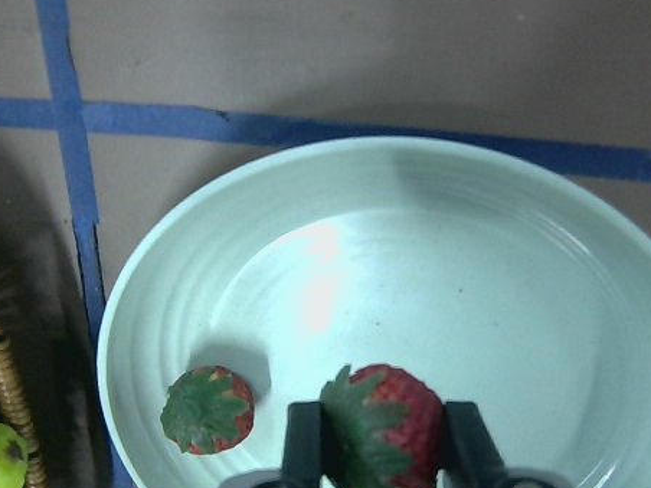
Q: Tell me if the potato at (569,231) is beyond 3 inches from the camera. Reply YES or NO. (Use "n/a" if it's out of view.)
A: n/a
